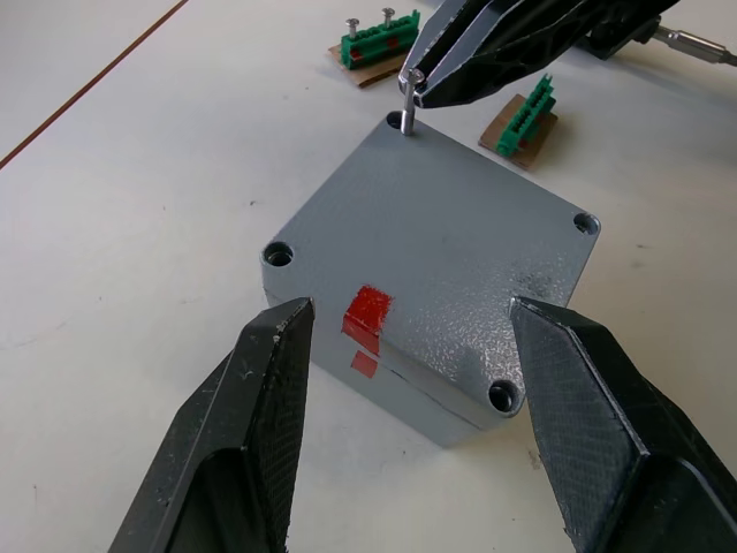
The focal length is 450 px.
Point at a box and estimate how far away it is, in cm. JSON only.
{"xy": [403, 386], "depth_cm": 12.8}
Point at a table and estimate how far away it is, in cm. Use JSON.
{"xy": [128, 207], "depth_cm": 18.6}
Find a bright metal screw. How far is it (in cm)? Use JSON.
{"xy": [409, 103], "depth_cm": 14.1}
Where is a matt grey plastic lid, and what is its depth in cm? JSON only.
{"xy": [449, 259], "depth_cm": 12.4}
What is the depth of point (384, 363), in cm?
12.3
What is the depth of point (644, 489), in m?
0.06
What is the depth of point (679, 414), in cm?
6.0
